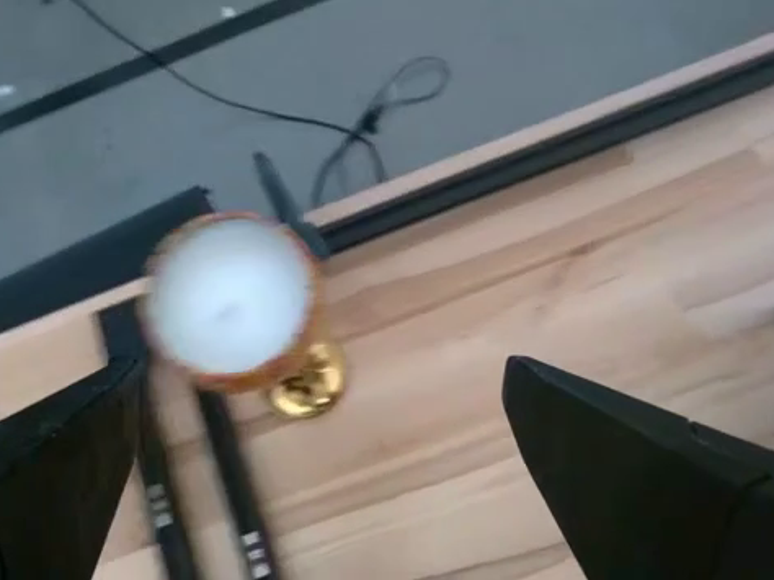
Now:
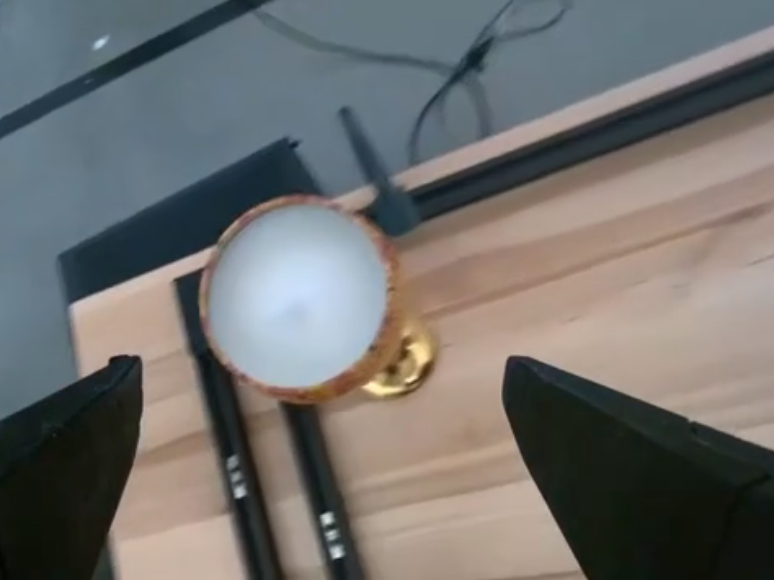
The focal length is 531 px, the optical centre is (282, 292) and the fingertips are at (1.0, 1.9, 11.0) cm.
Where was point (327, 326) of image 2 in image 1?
[257, 322]
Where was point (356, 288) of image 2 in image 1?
[284, 289]
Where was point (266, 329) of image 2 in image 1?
[205, 326]
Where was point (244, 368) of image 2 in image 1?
[188, 361]
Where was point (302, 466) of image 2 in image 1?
[225, 490]
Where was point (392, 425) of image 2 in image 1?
[308, 445]
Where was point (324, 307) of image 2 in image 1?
[255, 307]
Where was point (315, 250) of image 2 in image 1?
[249, 259]
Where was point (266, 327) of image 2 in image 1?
[205, 325]
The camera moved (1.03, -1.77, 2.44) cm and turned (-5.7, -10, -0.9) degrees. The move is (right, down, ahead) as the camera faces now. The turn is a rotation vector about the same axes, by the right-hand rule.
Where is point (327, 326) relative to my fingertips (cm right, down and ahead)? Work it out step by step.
In image 1: (257, 322)
Lens distortion: small
Without the rotation = (257, 322) rotated by (5.7, 10, 0.9) degrees = (350, 269)
Disparity in y = 269 − 326 = -57 px
Pixels from centre = 269 − 292 = -23 px
Depth = (focal length × move down − pixels from centre × move ahead) ÷ disparity = (531 × (-1.77) − (-23) × 2.44) ÷ (-57) = (-939.87 − (-56.12)) ÷ (-57) = -883.75 ÷ (-57) = 15.5 cm
Right of the camera = (x − centre x) × depth ÷ focal length = (327 − 282) × 15.5 ÷ 531 = 1.3 cm
Down from the camera = (y − centre y) × depth ÷ focal length = (326 − 292) × 15.5 ÷ 531 = 1.0 cm
From the fingertips = (right, down, depth) − fingertips = (1.3, 1.0, 15.5) − (1.0, 1.9, 11.0) = (0.3, -0.9, 4.5) cm
Would the fingertips close on that exact spot? no
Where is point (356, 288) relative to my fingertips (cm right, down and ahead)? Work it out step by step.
In image 1: (284, 289)
Lens distortion: small
Without the rotation = (284, 289) rotated by (5.7, 10, 0.9) degrees = (379, 236)
Disparity in y = 236 − 288 = -52 px
Pixels from centre = 236 − 292 = -56 px
Depth = (focal length × move down − pixels from centre × move ahead) ÷ disparity = (531 × (-1.77) − (-56) × 2.44) ÷ (-52) = (-939.87 − (-136.64)) ÷ (-52) = -803.23 ÷ (-52) = 15.4 cm
Right of the camera = (x − centre x) × depth ÷ focal length = (356 − 282) × 15.4 ÷ 531 = 2.1 cm
Down from the camera = (y − centre y) × depth ÷ focal length = (288 − 292) × 15.4 ÷ 531 = -0.1 cm
From the fingertips = (right, down, depth) − fingertips = (2.1, -0.1, 15.4) − (1.0, 1.9, 11.0) = (1.1, -2.0, 4.4) cm
Would the fingertips close on that exact spot? no
